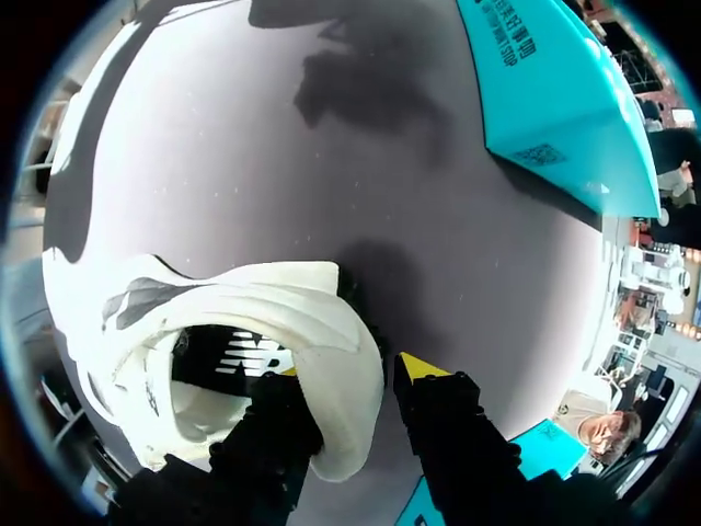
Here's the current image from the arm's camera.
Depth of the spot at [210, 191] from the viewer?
approximately 0.134 metres
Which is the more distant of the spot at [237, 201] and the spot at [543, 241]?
the spot at [543, 241]
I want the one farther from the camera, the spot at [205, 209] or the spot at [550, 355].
the spot at [550, 355]
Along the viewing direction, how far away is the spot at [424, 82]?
approximately 0.154 metres
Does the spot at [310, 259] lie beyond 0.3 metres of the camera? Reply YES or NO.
NO
